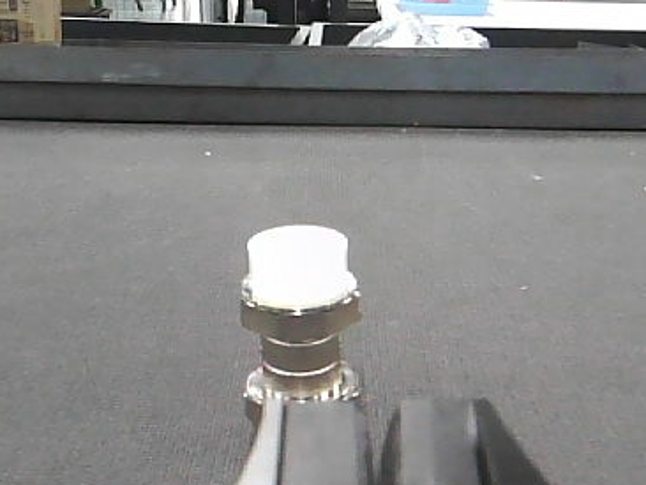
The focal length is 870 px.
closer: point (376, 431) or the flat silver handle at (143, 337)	Not found
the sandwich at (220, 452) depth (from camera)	Sandwich not visible
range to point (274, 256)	13.8 in
